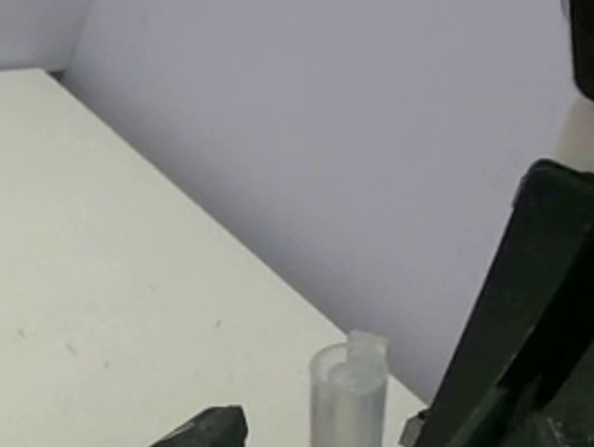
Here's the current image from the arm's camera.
What's the range from the camera to point (x=396, y=246)?
around 875 mm
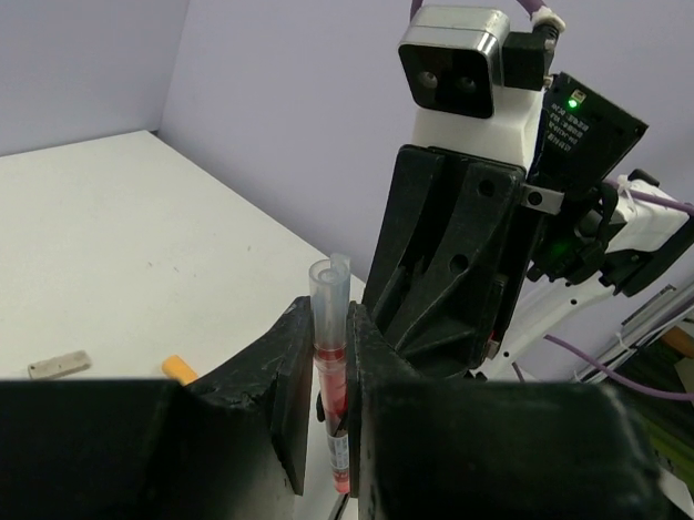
What's the range from the camera to point (x=29, y=298)?
around 512 mm
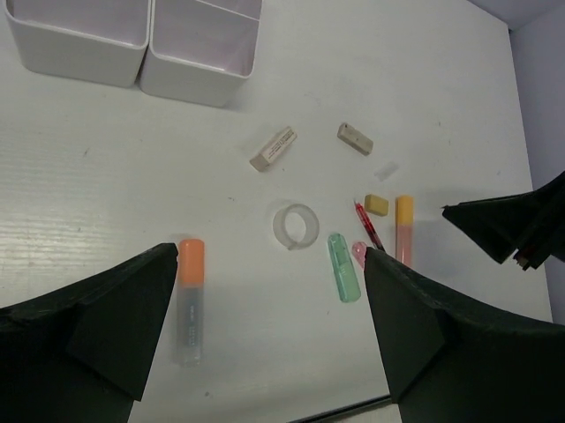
What's the range from the camera to point (x=363, y=144)?
around 468 mm
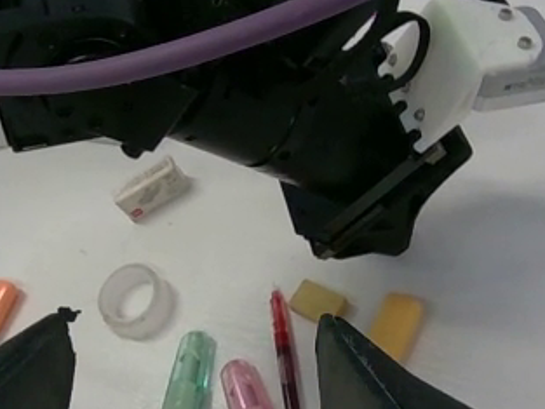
What's the range from the camera to point (x=370, y=89)?
around 336 mm
